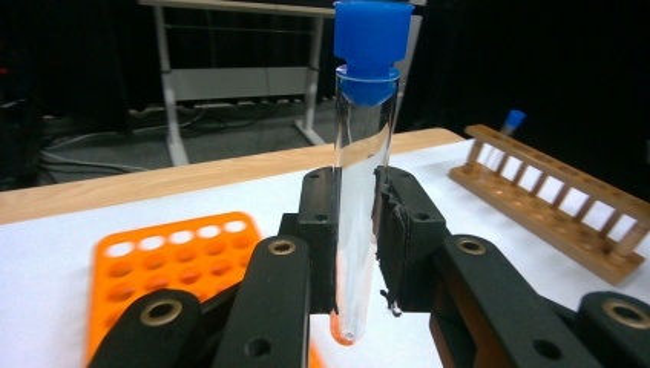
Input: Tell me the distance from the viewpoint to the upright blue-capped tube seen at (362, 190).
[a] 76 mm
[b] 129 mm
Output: a
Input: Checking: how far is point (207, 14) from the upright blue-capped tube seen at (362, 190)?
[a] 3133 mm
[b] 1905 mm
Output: b
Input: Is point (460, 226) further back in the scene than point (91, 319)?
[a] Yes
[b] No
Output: a
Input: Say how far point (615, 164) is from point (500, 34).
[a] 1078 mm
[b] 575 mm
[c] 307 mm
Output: b
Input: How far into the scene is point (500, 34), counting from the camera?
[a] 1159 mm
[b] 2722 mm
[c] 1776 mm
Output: a
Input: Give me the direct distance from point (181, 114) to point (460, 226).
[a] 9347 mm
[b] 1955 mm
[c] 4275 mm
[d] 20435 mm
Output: b
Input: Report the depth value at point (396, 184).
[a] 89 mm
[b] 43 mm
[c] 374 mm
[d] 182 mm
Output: a
